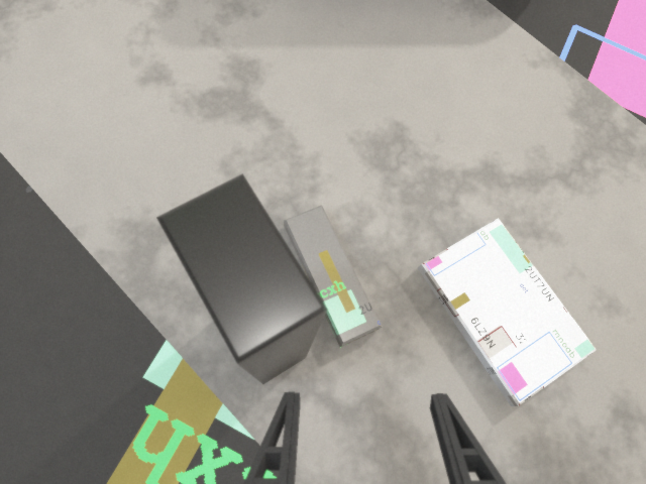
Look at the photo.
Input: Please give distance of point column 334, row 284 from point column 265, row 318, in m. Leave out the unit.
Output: 0.094
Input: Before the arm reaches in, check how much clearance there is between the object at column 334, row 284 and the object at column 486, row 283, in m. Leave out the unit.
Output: 0.024
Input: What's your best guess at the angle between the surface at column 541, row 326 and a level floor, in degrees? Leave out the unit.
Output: 0
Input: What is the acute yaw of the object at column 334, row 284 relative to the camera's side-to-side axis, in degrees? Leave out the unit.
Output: 65
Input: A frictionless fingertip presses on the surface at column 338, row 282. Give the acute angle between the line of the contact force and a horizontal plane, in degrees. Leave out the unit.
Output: 90
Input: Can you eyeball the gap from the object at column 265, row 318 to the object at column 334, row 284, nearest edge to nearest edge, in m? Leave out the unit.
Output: 0.013
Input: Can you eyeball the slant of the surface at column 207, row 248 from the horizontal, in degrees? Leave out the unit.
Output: 0
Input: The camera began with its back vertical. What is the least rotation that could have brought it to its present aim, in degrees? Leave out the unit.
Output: 71
